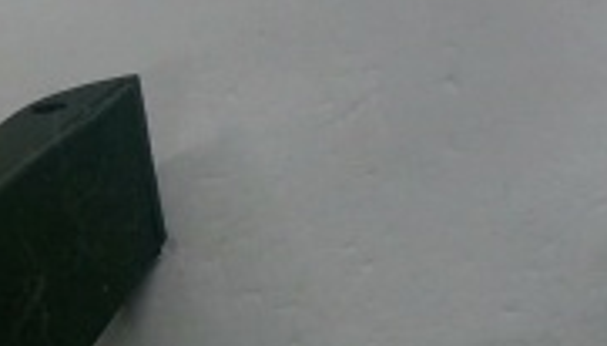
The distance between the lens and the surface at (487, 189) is 98 mm.
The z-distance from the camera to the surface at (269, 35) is 112 mm.
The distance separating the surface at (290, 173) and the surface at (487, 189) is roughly 28 mm.
